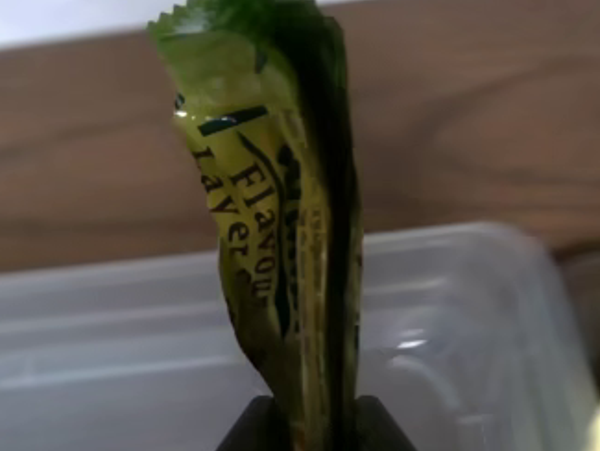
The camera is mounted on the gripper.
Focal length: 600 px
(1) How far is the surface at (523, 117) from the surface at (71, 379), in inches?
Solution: ~10.0 inches
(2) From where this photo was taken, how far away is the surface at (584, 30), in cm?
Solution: Roughly 32.4 centimetres from the viewpoint.
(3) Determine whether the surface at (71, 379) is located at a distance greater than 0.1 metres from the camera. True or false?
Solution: true
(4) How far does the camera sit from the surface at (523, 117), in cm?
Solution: Looks like 30.6 centimetres.
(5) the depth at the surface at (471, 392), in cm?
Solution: The depth is 24.6 centimetres.
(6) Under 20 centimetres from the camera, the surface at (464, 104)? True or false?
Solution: false
